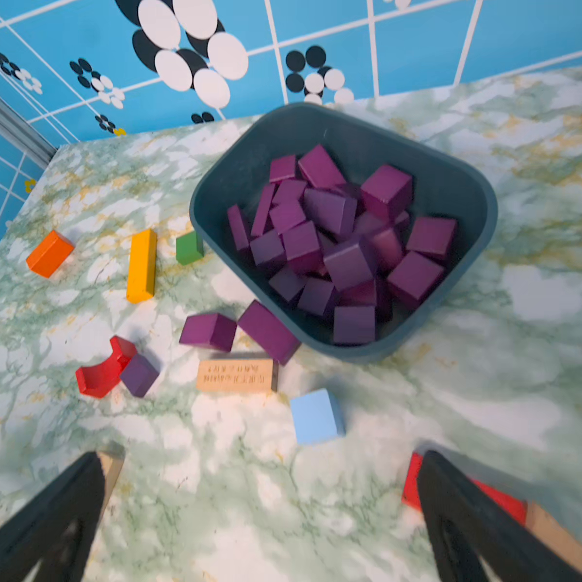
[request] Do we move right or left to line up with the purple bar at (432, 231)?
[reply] right
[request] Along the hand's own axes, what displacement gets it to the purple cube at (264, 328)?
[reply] right by 0.01 m; down by 0.07 m; forward by 0.18 m
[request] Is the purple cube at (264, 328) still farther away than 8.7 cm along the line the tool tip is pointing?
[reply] yes
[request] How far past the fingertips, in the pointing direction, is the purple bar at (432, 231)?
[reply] around 0.18 m
